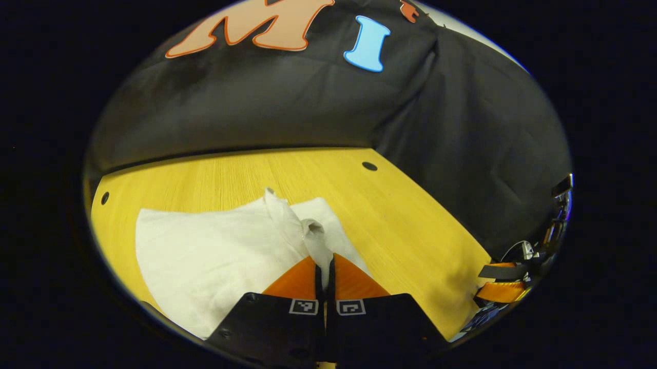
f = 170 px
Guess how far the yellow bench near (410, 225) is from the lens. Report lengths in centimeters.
36.8 cm
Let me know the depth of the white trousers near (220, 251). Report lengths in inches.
6.8 in
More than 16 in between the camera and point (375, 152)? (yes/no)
yes
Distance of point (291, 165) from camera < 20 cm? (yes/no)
no
